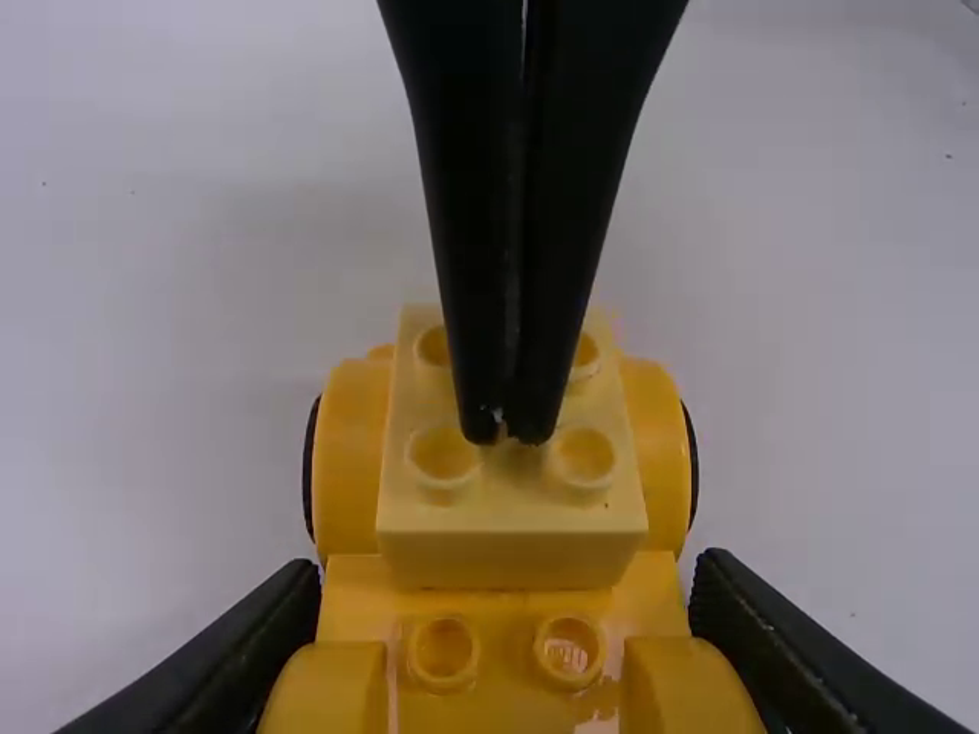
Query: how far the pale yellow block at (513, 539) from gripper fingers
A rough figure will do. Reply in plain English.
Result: Something like 0.03m.
